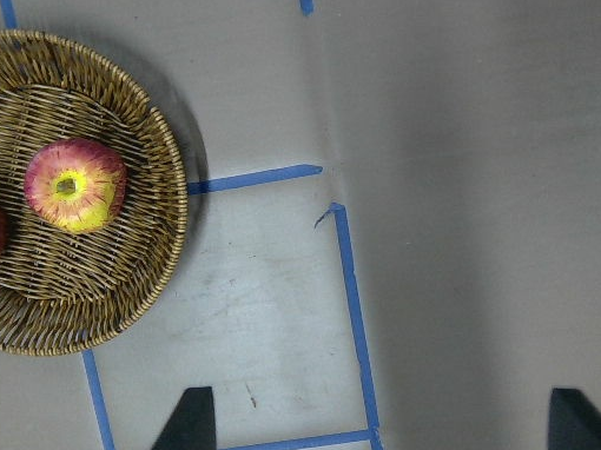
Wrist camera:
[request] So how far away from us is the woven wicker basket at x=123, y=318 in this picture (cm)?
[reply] about 44.7 centimeters
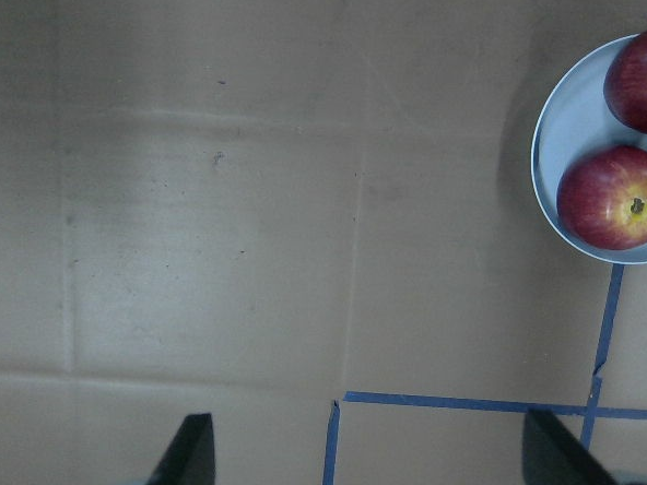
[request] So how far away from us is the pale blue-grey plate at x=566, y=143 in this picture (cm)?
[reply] about 41.4 centimeters
